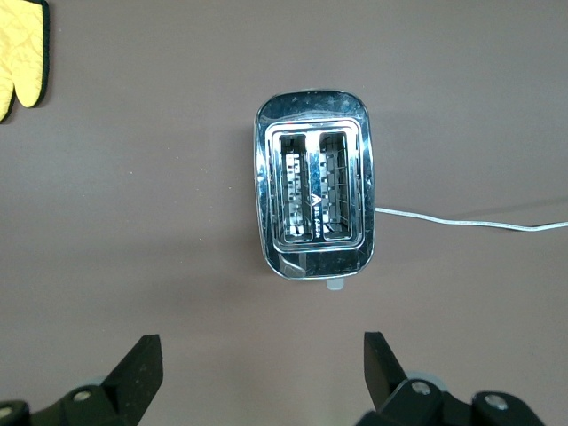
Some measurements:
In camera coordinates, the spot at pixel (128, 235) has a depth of 63 cm.
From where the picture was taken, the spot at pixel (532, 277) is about 64 cm away.
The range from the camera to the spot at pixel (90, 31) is 60 cm.
